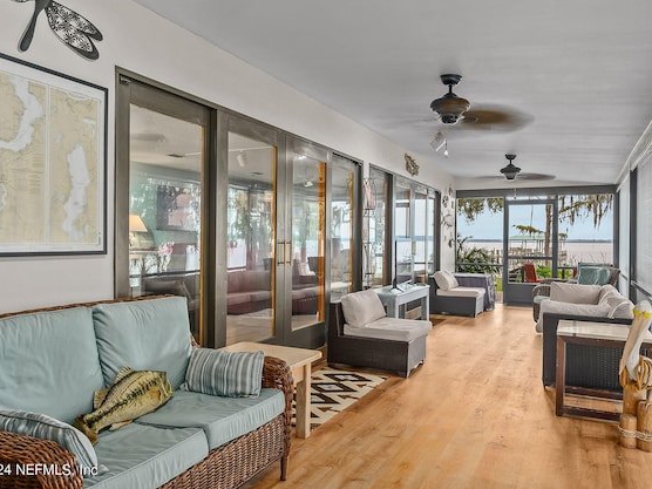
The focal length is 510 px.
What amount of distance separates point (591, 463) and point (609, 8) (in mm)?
2629

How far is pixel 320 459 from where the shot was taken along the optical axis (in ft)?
9.79

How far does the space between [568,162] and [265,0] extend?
653 cm

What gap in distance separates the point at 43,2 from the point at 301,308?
3.36 m

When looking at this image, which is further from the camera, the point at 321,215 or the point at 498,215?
the point at 498,215

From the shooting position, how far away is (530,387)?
4.47m

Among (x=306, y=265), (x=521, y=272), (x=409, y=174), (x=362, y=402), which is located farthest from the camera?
(x=521, y=272)

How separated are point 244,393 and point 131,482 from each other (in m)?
0.87

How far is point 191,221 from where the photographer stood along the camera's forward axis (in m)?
3.72

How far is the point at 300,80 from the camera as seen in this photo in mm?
4472

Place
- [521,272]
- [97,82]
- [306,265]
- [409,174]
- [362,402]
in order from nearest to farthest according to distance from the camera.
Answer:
1. [97,82]
2. [362,402]
3. [306,265]
4. [409,174]
5. [521,272]

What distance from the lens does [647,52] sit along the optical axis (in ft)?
11.4

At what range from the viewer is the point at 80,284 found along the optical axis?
9.31 ft

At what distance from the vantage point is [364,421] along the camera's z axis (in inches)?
142

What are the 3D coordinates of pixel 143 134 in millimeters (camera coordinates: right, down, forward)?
(-1167, -707, 3322)

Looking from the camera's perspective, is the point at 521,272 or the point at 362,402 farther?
the point at 521,272

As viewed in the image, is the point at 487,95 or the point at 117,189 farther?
the point at 487,95

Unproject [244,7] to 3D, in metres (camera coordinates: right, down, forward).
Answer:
(-0.49, -1.42, 3.09)

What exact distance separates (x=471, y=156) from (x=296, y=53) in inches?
189

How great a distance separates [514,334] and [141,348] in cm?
570

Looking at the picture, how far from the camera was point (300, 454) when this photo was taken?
3.05 meters

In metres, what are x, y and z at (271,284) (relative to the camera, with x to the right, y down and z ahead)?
(-0.49, 0.36, 4.63)

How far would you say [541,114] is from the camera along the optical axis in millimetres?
5240
